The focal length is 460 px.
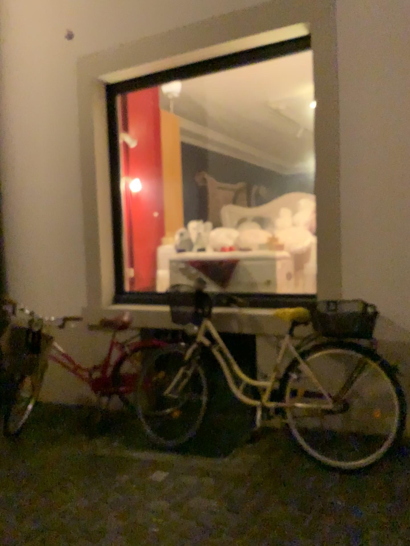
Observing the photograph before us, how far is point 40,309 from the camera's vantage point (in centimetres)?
432

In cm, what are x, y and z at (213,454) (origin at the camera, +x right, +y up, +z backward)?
(6, -119, -293)

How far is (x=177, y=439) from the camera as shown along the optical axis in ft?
10.2

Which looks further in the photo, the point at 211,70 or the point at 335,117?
the point at 211,70

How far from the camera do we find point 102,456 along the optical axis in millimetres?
3045

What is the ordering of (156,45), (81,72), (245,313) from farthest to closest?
1. (81,72)
2. (156,45)
3. (245,313)

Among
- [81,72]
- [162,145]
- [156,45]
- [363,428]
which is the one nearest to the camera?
[363,428]

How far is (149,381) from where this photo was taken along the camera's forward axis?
3.55m

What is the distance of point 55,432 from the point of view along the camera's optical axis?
3.49 metres

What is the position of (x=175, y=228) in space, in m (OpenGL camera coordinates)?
(-0.27, 0.36, -4.28)

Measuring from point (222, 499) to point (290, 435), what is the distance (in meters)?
0.68

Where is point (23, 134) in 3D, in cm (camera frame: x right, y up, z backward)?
(-167, 123, -428)

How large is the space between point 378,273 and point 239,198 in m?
1.21

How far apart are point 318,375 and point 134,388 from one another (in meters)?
1.43

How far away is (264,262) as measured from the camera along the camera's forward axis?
355 cm

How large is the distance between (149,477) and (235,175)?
2.20m

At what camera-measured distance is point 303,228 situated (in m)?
3.37

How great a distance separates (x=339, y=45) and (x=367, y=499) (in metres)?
2.64

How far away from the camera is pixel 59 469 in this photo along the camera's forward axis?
2.93 meters

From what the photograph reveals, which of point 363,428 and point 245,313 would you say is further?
point 245,313

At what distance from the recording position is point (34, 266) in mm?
4320

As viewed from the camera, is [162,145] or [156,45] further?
[162,145]

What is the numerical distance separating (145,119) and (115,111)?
1.99ft
